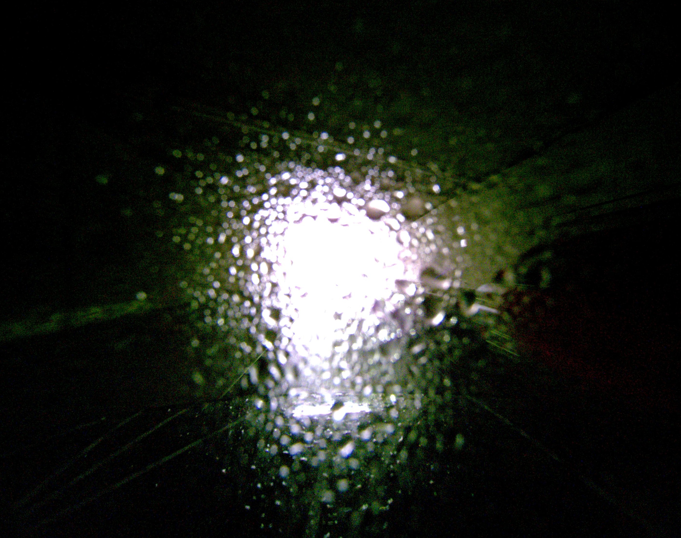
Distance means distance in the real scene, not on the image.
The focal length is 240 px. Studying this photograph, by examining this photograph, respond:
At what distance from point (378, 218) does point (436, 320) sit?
17682 mm

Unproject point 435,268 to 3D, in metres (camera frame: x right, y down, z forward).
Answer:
(7.54, -0.25, 19.33)

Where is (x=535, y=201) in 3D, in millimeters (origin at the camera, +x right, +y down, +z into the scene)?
(7446, -2698, 9186)

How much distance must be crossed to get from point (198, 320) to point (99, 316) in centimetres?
231

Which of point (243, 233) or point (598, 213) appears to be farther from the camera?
point (243, 233)

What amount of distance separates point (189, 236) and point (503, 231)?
14020 millimetres

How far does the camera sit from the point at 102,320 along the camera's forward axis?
647 cm

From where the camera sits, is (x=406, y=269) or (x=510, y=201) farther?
(x=406, y=269)

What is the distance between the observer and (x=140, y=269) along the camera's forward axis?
7733mm

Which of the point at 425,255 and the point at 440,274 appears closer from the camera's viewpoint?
the point at 440,274

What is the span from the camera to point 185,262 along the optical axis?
32.6ft

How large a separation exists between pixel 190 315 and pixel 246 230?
9.38m

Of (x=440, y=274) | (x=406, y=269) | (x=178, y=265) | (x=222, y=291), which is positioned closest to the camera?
(x=178, y=265)

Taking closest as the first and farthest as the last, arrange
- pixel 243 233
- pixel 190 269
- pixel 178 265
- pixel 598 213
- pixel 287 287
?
1. pixel 598 213
2. pixel 178 265
3. pixel 190 269
4. pixel 243 233
5. pixel 287 287

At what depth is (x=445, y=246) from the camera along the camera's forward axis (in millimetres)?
17309

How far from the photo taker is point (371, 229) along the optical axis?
103ft

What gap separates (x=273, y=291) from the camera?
54.0 feet

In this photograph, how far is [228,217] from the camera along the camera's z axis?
45.1 feet

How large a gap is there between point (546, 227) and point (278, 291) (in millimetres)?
14614

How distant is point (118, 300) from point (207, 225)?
549cm

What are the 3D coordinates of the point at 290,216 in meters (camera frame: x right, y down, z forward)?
(-4.36, -4.69, 20.35)

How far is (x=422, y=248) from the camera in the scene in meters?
22.4

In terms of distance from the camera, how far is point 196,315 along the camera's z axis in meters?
8.15
